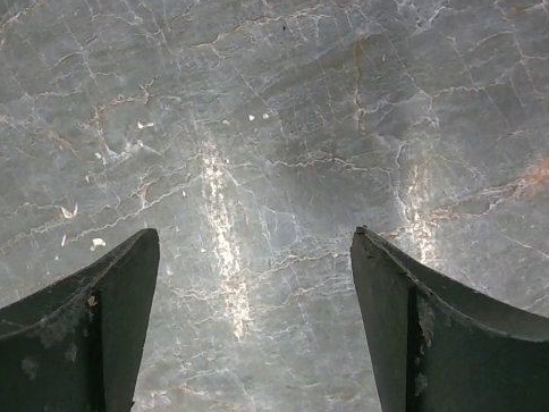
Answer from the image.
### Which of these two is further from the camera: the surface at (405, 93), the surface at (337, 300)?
the surface at (337, 300)

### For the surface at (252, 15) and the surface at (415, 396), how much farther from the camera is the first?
11.3 centimetres

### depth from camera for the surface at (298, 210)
22.8 centimetres

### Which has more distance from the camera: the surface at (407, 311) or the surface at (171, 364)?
the surface at (171, 364)

